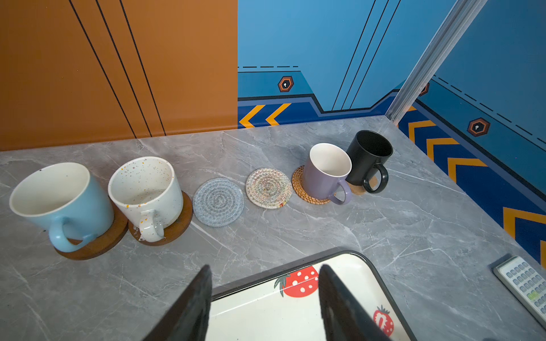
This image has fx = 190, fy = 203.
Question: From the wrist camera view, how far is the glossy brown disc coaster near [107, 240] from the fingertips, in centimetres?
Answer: About 35.7 cm.

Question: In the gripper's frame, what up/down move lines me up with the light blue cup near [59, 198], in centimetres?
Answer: 8.6 cm down.

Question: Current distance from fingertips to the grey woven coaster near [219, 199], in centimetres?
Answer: About 32.0 cm.

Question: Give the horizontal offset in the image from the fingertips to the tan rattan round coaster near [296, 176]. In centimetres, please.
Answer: 7.8 cm right.

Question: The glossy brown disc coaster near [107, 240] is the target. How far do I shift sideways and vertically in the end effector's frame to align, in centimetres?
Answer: 26.5 cm left; 16.0 cm down.

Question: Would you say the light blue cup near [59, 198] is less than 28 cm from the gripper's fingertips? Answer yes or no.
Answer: No.

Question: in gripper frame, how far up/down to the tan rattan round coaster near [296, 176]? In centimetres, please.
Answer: 14.0 cm down.

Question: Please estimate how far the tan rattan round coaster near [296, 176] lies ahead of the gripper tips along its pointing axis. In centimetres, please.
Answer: About 34.3 cm.

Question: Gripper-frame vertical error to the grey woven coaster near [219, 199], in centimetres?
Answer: 14.7 cm down.

